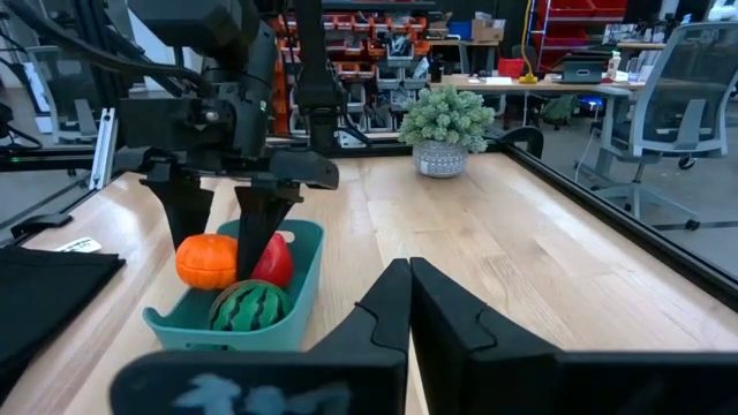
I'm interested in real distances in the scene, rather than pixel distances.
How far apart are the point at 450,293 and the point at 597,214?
19.69 inches

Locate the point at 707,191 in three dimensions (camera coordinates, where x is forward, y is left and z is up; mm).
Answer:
(2497, -2268, 113)

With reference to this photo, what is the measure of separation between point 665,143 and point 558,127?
2.157m

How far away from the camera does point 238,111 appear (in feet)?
0.916

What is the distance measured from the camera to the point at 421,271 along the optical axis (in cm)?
9.3

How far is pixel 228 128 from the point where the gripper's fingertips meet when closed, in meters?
0.209

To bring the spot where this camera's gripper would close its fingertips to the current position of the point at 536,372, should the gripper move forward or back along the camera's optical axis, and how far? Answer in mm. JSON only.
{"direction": "back", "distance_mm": 71}

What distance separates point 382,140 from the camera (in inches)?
30.25

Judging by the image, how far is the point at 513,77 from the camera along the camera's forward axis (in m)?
2.356

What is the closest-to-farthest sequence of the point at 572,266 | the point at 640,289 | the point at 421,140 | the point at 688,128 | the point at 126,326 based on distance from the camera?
the point at 126,326, the point at 640,289, the point at 572,266, the point at 421,140, the point at 688,128

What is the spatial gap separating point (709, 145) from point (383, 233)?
222.5 centimetres

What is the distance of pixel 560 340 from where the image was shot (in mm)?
297

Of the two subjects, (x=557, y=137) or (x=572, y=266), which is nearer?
(x=572, y=266)

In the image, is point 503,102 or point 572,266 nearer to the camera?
point 572,266

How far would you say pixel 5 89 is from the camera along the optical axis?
10.093 feet

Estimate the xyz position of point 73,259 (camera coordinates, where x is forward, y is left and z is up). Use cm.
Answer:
(38.3, 30.8, -5.3)

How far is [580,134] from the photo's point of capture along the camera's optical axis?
12.294 feet

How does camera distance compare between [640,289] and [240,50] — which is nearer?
[240,50]

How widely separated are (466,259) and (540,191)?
24.2 centimetres

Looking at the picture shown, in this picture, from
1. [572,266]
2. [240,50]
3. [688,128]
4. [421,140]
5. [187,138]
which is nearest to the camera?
[187,138]

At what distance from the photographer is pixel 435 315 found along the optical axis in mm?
74

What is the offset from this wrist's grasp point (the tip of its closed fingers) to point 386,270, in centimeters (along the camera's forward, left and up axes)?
(-1.3, 0.6, 0.3)

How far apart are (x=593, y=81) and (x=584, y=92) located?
212 mm

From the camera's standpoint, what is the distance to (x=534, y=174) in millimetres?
638

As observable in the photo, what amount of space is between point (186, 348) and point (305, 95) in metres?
0.506

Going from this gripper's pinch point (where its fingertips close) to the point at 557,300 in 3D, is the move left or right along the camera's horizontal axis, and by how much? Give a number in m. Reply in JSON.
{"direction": "right", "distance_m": 0.161}

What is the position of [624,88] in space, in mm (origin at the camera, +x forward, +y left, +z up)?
(2078, -1422, 676)
